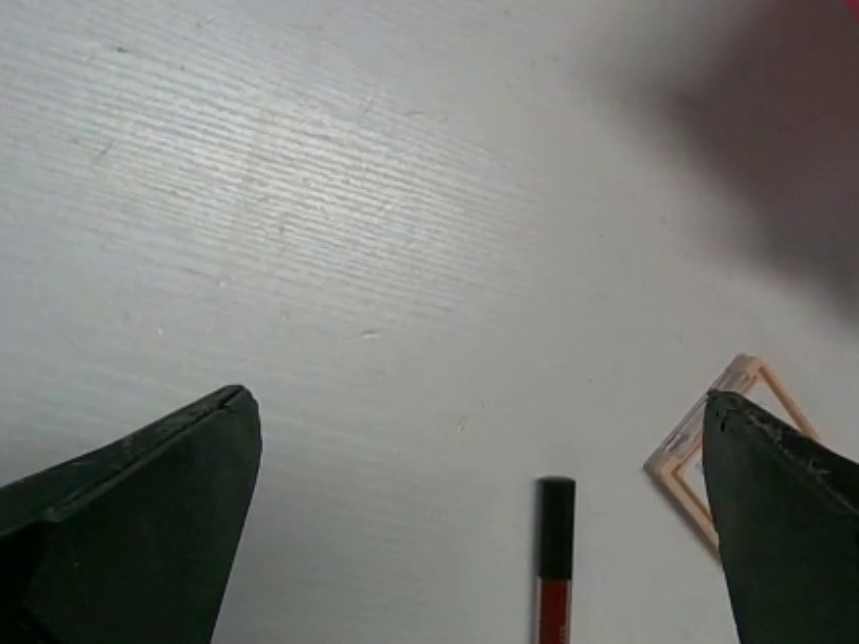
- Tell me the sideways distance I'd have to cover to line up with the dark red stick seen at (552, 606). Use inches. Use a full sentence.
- With respect to the gripper tips, the lateral displacement of the dark red stick seen at (552, 606) is 0.9 inches to the right.
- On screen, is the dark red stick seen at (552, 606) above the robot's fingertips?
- No.
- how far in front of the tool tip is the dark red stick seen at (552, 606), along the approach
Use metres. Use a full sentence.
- Looking down the gripper's axis, the fingertips are behind the dark red stick seen at (552, 606) by 0.029 metres.
